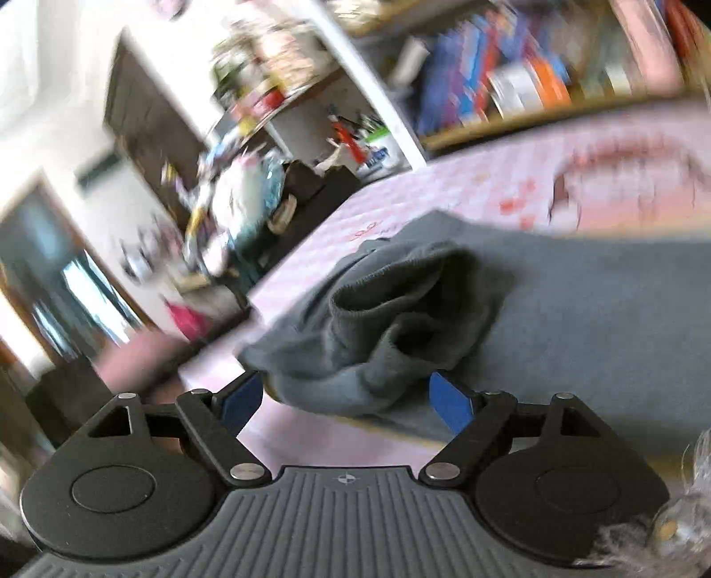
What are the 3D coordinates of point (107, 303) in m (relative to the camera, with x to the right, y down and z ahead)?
(-2.008, 0.058, 2.310)

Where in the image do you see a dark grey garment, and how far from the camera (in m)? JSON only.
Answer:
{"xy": [600, 320], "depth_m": 0.154}

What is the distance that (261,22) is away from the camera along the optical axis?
0.70 m

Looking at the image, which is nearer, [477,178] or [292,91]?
[477,178]

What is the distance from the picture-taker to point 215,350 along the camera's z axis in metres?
0.50

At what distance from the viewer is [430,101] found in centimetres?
61.3

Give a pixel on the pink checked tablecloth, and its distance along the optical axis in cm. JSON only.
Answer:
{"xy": [400, 200], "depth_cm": 55.8}

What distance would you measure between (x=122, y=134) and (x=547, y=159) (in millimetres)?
2782

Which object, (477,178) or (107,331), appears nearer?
(477,178)

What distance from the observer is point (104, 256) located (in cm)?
208.7

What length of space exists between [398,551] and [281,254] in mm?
684

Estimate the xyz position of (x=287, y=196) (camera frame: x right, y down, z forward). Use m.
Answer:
(-0.135, -0.240, 0.765)

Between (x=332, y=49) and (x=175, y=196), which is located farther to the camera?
(x=175, y=196)

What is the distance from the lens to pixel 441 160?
2.032 ft

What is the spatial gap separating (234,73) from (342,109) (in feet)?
1.72

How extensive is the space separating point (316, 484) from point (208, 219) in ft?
2.71

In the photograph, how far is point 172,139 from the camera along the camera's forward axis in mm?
1650

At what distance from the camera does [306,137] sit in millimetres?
967

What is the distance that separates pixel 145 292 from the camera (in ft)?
7.53
